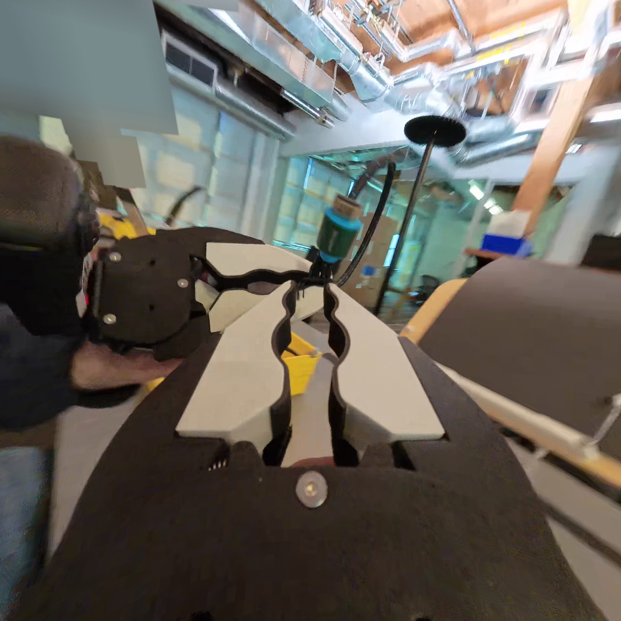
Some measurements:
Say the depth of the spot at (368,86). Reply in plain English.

I'd estimate 292 cm.

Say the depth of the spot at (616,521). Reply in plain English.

I'd estimate 44 cm.

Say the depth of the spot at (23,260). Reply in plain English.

I'd estimate 8 cm.

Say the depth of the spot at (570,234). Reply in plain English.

I'd estimate 303 cm.

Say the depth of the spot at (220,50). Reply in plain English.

I'd estimate 334 cm.

